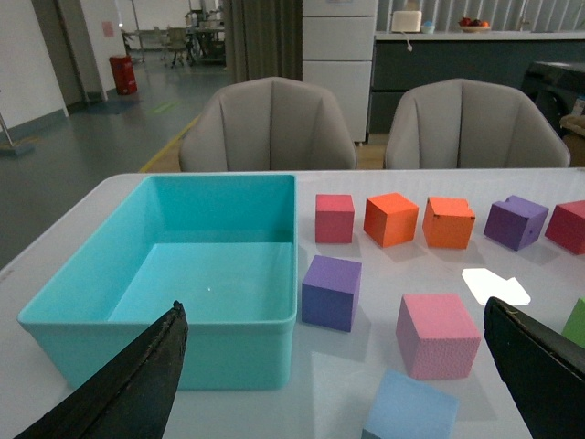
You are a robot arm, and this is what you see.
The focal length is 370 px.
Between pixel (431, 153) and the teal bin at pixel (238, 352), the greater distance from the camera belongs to pixel (431, 153).
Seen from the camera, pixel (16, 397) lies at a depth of 13.9 in.
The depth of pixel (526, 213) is 21.2 in.
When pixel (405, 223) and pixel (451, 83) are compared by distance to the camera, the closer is pixel (405, 223).
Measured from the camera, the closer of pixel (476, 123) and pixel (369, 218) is pixel (369, 218).
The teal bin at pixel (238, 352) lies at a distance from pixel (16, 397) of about 9.2 in.
